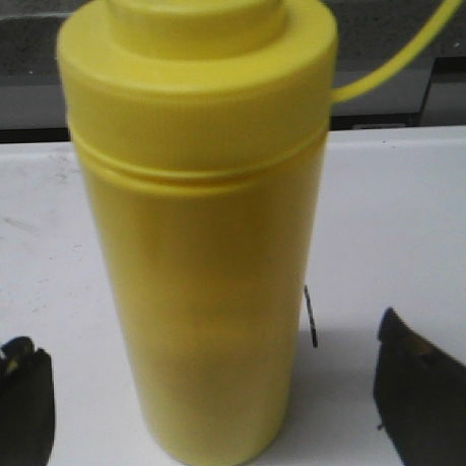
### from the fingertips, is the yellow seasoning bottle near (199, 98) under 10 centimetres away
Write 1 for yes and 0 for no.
1

